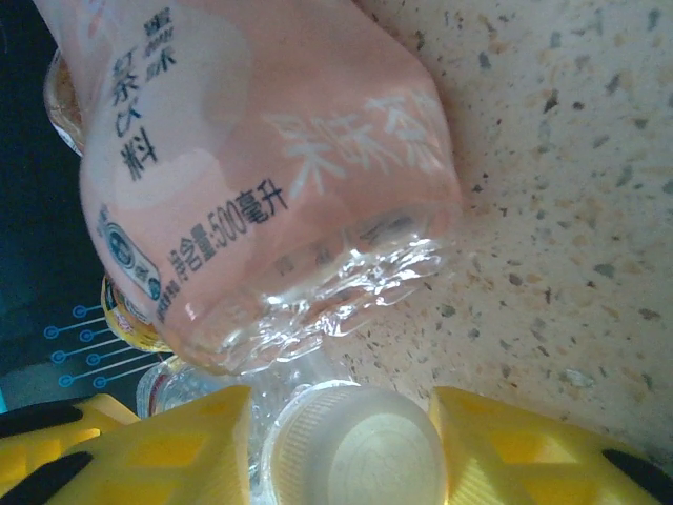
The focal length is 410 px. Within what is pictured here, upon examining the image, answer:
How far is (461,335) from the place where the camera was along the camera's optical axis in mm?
93

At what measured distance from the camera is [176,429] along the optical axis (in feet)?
0.232

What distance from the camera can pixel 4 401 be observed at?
1.769ft

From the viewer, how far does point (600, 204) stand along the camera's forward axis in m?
0.062

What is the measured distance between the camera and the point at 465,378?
0.311ft

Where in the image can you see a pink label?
[263,158]

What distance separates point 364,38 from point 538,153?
0.117 feet

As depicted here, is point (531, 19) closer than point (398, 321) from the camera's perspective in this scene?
Yes

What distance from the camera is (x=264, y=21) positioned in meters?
0.063

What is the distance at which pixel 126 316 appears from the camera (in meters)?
0.178

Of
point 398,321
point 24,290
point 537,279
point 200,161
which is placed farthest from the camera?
point 24,290

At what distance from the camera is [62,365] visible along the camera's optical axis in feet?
1.877

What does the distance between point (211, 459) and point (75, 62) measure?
84 millimetres

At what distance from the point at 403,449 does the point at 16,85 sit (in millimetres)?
672

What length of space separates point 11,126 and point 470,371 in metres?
0.655

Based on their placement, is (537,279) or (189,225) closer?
(189,225)

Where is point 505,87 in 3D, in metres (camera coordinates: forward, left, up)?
(0.071, -0.029, 0.029)

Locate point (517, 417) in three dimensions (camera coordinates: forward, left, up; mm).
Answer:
(75, -33, -29)
